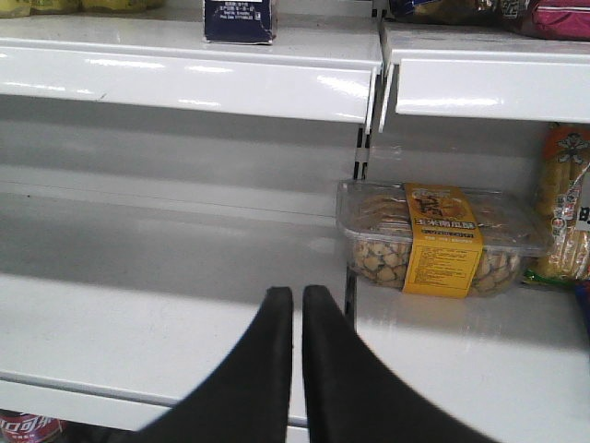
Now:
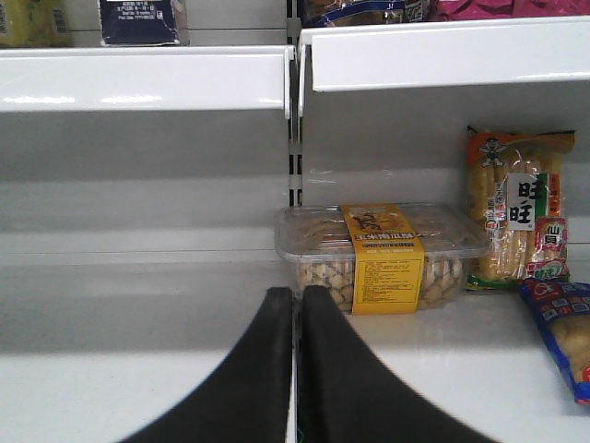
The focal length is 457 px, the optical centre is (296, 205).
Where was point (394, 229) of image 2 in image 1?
[455, 217]
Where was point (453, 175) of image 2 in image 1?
[526, 165]
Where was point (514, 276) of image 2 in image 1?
[573, 276]
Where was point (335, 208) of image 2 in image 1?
[398, 185]
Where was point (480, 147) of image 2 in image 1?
[560, 141]
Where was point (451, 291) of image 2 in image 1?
[504, 283]
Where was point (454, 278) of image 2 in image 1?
[509, 271]
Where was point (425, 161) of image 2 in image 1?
[498, 147]
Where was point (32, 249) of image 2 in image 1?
[116, 190]
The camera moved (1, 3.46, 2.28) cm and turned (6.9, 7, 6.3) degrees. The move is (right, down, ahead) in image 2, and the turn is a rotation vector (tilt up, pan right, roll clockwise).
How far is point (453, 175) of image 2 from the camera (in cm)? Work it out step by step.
In image 1: (526, 165)
Lens distortion: small
With the camera's turn undone = (526, 165) rotated by (-6.9, -7, -6.3) degrees = (456, 200)
Disparity in y = 200 - 175 = 25 px
Pixels from centre = 200 - 205 = -5 px
Depth = (focal length × move down - pixels from centre × move ahead) / disparity = (457 × 3.46 - (-5) × 2.28) / 25 = (1581.22 - (-11.4)) / 25 = 1592.62 / 25 = 63.7 cm
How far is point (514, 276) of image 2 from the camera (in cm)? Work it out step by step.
In image 1: (573, 276)
Lens distortion: small
With the camera's turn undone = (573, 276) rotated by (-6.9, -7, -6.3) degrees = (515, 300)
Disparity in y = 300 - 276 = 24 px
Pixels from centre = 300 - 205 = 95 px
Depth = (focal length × move down - pixels from centre × move ahead) / disparity = (457 × 3.46 - 95 × 2.28) / 24 = (1581.22 - 216.6) / 24 = 1364.62 / 24 = 56.9 cm
